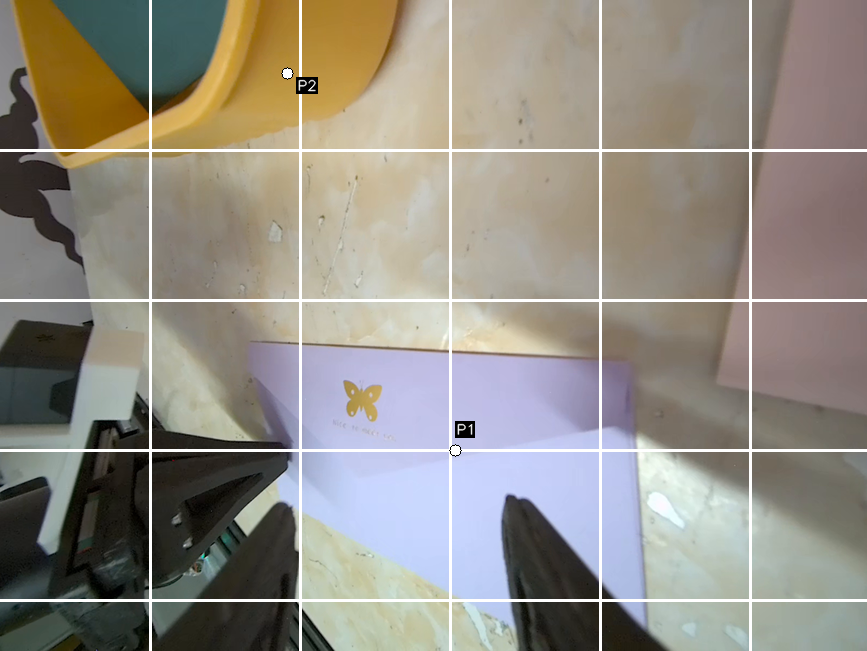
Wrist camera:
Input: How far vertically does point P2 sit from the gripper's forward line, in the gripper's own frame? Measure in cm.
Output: up: 9.9 centimetres
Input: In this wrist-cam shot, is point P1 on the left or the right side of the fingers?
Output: right
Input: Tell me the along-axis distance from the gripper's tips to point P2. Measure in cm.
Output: 6.8 centimetres
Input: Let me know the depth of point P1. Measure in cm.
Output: 15.5 centimetres
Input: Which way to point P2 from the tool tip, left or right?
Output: left
